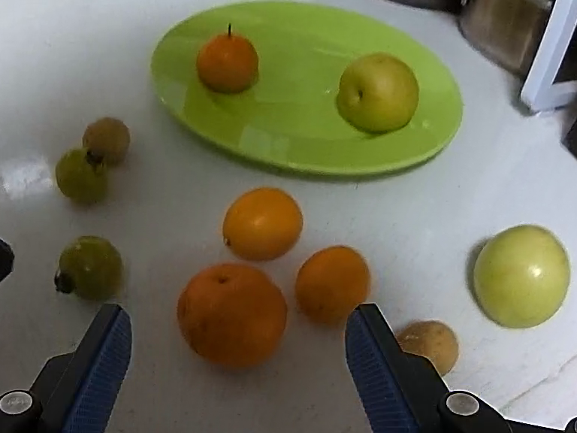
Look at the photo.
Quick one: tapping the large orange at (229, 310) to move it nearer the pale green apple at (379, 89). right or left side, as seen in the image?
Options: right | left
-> left
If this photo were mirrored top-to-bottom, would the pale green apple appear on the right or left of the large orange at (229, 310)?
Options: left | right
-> right
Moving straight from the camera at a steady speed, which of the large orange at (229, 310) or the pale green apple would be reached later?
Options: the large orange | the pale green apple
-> the pale green apple
